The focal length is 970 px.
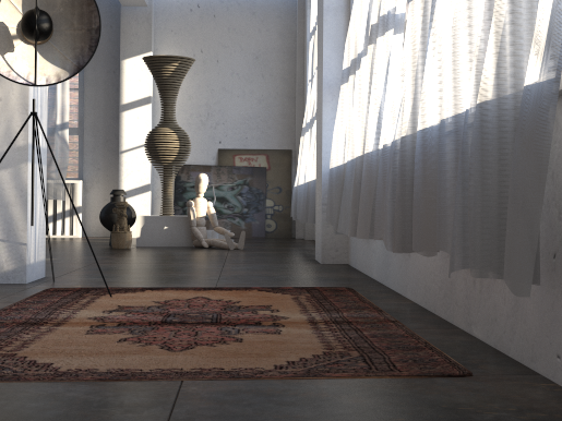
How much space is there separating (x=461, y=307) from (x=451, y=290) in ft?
0.66

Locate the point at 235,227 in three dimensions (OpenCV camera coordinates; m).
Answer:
(-0.69, 0.26, 14.84)

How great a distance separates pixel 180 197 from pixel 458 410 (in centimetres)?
1269

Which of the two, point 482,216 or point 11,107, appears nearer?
point 482,216

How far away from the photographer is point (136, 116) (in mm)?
14726

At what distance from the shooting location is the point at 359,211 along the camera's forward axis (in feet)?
18.1

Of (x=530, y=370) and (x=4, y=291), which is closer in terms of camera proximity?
(x=530, y=370)

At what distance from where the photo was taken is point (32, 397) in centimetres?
257

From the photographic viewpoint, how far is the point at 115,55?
1509 centimetres

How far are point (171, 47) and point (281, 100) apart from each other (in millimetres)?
1882

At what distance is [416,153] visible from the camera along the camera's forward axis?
3.81 m

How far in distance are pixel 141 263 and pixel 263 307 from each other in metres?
3.79

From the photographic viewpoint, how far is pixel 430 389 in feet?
8.68

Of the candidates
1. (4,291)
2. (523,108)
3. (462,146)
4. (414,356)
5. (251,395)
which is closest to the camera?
(523,108)

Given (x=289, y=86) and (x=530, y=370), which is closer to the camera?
(x=530, y=370)

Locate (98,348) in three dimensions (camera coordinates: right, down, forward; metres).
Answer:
(-0.62, 0.47, 3.39)

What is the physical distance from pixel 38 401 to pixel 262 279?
4.10m

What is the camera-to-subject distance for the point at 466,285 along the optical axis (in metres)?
3.87

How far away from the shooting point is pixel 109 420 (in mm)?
2294

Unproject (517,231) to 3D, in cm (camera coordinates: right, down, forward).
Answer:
(58, 5, 235)

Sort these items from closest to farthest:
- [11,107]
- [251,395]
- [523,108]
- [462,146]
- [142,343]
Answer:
[523,108] < [251,395] < [462,146] < [142,343] < [11,107]

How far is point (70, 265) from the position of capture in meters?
8.04

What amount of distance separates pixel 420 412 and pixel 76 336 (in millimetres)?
1743
